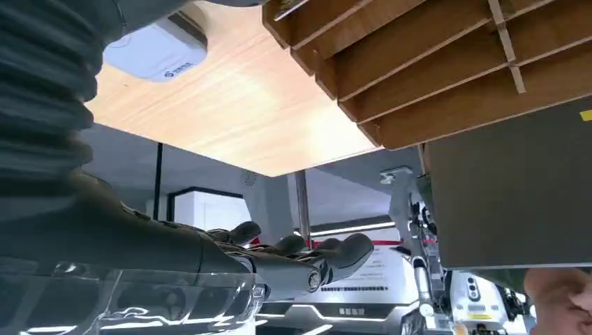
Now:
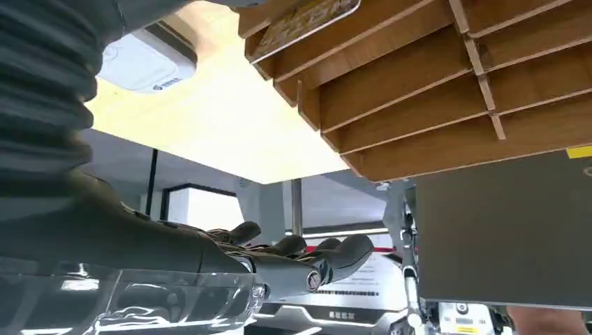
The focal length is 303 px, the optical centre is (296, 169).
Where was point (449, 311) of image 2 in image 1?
[461, 299]
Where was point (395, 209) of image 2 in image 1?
[401, 200]
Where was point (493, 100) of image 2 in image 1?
[513, 49]
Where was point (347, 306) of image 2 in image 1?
[357, 302]
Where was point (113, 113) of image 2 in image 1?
[123, 106]
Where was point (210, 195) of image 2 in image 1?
[215, 197]
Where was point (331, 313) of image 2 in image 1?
[342, 310]
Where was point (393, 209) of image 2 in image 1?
[399, 201]
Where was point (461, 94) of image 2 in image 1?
[479, 49]
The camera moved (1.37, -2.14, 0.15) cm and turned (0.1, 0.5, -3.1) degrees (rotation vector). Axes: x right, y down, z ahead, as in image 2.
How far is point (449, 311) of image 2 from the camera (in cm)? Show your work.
Same point in image 1: (461, 299)
Lens distortion: small
With the camera's turn undone = (461, 299) rotated by (-0.1, -0.5, 3.1) degrees = (450, 308)
Disparity in y = 308 - 311 = -3 px, too small to triangulate
Estimated depth ≈ 182.9 cm
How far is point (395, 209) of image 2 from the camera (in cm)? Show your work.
Same point in image 1: (401, 200)
Lens distortion: small
With the camera's turn undone = (401, 200) rotated by (-0.1, -0.5, 3.1) degrees = (396, 206)
Disparity in y = 206 - 209 = -3 px, too small to triangulate
Estimated depth ≈ 374.0 cm
